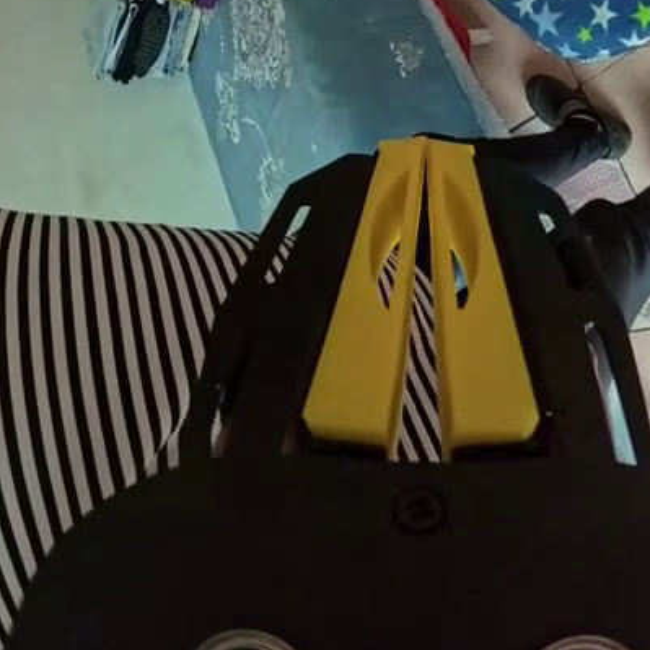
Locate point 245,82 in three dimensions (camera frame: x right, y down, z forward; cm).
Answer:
(-32.3, -84.6, 148.7)

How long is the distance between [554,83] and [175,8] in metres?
1.53

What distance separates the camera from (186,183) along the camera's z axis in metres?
2.07

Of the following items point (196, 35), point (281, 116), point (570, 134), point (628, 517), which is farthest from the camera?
point (196, 35)

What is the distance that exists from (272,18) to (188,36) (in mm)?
850

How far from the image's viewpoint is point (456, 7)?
129.3cm

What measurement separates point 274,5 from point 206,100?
983 mm

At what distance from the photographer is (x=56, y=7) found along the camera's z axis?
1.76m

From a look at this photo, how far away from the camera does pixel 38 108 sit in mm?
1808

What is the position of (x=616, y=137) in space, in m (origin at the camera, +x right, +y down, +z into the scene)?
(0.819, -0.481, 1.019)

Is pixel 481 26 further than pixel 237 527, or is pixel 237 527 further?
pixel 481 26

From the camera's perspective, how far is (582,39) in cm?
46.6

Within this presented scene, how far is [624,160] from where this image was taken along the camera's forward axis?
109.3cm

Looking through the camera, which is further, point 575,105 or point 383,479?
point 575,105

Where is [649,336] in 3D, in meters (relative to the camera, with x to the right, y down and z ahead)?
(1.126, 0.122, 1.384)

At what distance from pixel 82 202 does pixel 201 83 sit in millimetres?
791

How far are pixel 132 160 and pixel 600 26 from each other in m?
2.05

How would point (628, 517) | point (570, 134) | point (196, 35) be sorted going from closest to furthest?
point (628, 517)
point (570, 134)
point (196, 35)

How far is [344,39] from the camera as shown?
39.96 inches

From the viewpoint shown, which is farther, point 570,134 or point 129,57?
point 129,57

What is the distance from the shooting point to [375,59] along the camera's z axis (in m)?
1.03

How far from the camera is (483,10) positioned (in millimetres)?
1209

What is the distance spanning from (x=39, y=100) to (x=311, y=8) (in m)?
1.57
